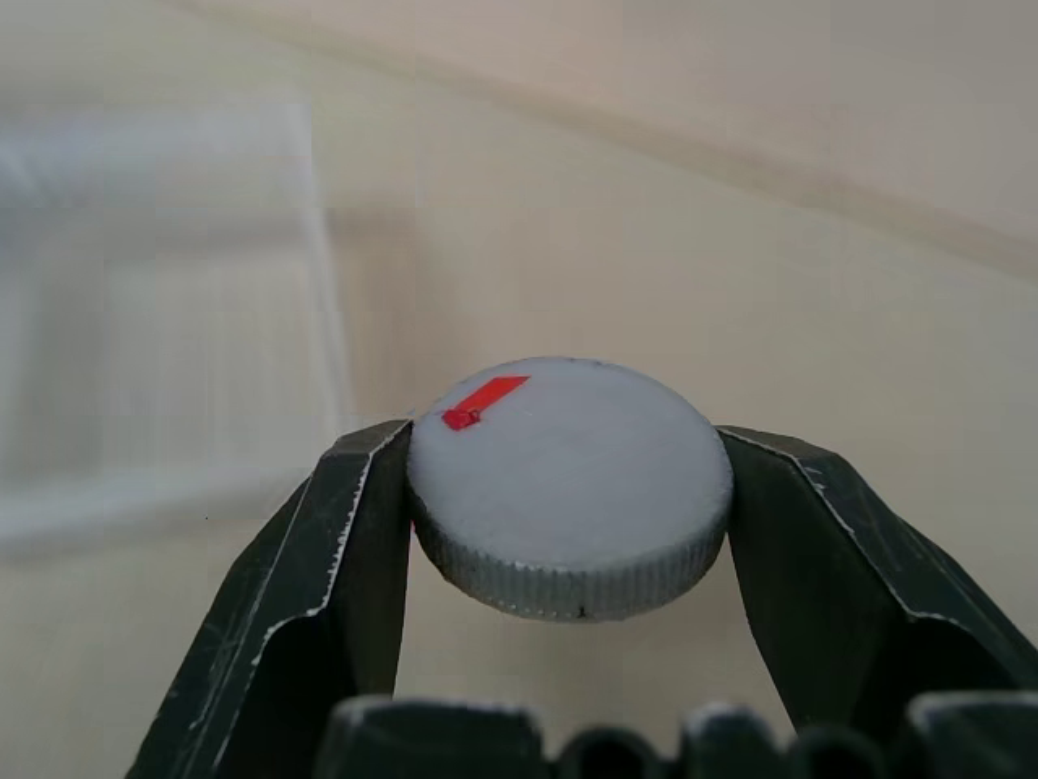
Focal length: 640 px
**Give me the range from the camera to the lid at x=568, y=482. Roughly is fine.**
~9 centimetres

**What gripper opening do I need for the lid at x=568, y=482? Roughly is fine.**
~4 centimetres

